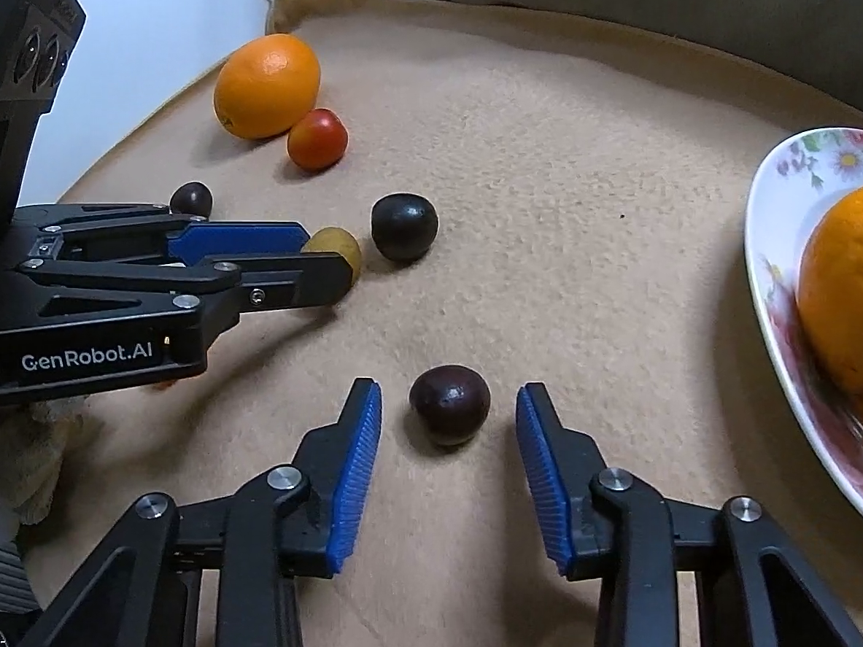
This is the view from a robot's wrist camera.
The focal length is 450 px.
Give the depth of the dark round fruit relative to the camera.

Around 12.2 cm

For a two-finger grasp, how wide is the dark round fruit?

Around 2.2 cm

